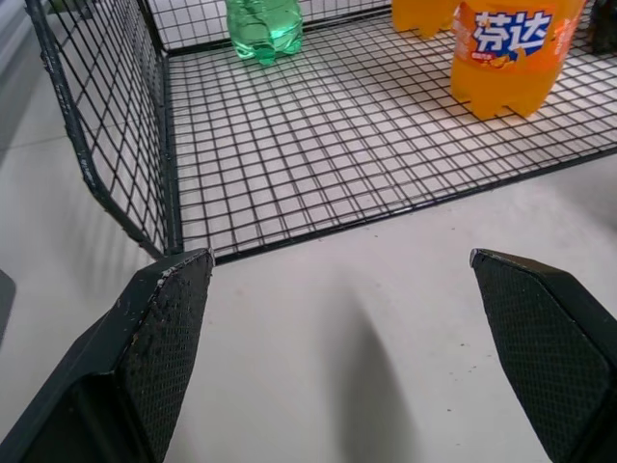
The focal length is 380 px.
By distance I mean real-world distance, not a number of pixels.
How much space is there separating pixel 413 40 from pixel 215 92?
0.171 m

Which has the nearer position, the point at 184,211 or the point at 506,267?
the point at 506,267

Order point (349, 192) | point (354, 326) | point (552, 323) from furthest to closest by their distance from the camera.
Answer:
1. point (349, 192)
2. point (354, 326)
3. point (552, 323)

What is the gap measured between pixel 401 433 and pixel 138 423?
0.286 ft

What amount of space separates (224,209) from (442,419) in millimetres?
139

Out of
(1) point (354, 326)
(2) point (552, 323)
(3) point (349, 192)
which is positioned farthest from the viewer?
(3) point (349, 192)

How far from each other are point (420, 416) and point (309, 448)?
3.7cm

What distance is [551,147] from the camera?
211 mm

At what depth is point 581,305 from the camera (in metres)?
0.066

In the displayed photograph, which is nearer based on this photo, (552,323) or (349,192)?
(552,323)

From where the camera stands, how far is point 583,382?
0.061 meters

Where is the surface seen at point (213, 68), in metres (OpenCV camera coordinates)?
(-0.082, -0.142, 0.325)

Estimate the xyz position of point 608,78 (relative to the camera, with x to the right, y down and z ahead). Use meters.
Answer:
(0.202, -0.105, 0.252)

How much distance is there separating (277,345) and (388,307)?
46 mm

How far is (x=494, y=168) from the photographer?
0.203 metres

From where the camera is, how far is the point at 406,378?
0.428 ft

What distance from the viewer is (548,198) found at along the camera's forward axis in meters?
0.184

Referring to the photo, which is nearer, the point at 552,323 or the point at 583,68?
the point at 552,323

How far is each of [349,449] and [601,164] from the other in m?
0.193

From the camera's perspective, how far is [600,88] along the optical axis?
0.807 feet

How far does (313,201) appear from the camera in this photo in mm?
198

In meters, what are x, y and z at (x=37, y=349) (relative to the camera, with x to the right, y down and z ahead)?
(-0.111, 0.048, 0.153)

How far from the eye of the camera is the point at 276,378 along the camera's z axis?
135 mm
